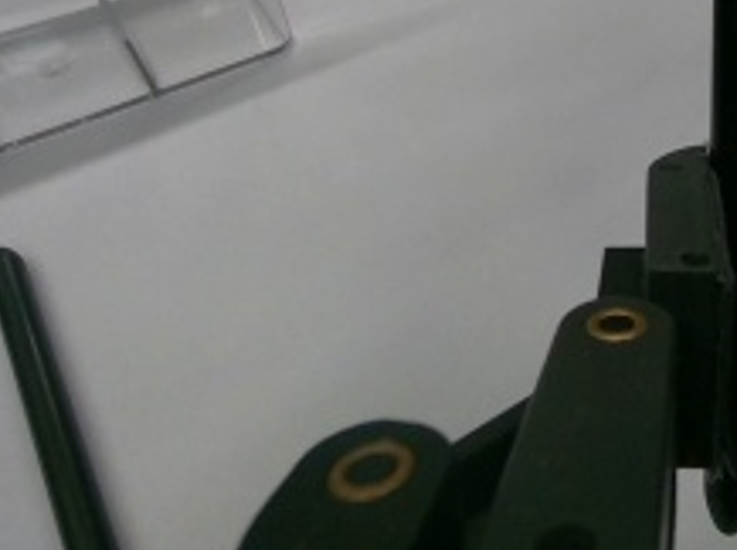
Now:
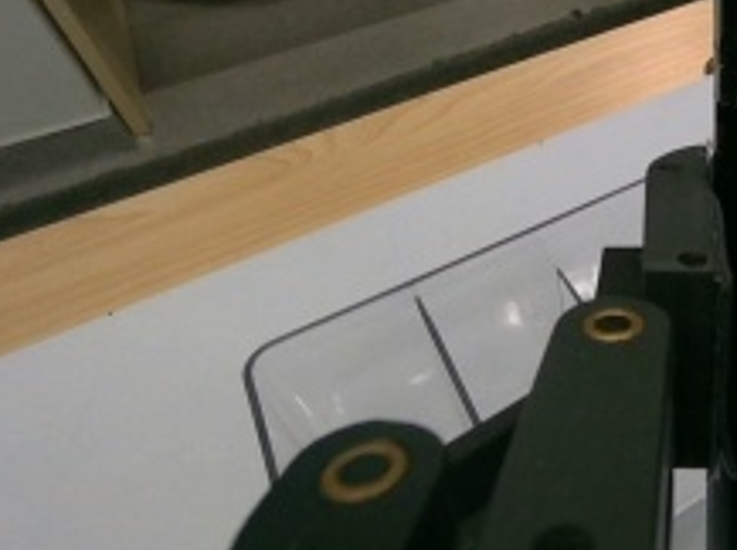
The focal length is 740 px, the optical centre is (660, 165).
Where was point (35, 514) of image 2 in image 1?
out of view
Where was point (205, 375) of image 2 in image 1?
out of view
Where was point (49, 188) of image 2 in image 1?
out of view
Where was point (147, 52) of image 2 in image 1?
out of view
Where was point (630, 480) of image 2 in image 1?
on the gripper
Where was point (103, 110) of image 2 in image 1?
out of view
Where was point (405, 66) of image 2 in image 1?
out of view
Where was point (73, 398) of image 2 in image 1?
out of view
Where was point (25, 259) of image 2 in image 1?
out of view
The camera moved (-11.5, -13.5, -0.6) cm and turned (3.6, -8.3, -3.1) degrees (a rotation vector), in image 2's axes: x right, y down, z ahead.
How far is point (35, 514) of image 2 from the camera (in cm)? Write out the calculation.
Match in image 1: out of view, so can't triangulate
Depth by eye: about 25.0 cm
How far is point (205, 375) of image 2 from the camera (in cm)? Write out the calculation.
Match in image 1: out of view, so can't triangulate
Depth by eye: about 28.8 cm
